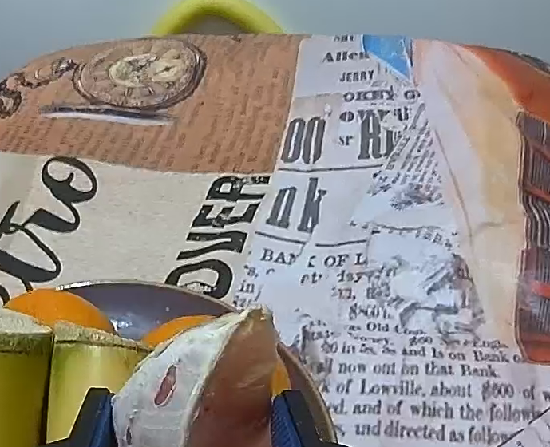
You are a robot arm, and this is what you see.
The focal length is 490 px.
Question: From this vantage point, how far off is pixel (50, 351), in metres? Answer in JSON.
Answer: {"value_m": 0.130}

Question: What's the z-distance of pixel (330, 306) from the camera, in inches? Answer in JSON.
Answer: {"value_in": 10.0}

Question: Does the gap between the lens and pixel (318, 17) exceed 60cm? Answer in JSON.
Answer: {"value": true}

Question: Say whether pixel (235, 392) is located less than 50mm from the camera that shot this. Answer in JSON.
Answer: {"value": false}

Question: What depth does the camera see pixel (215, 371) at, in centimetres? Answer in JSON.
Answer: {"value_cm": 10.2}

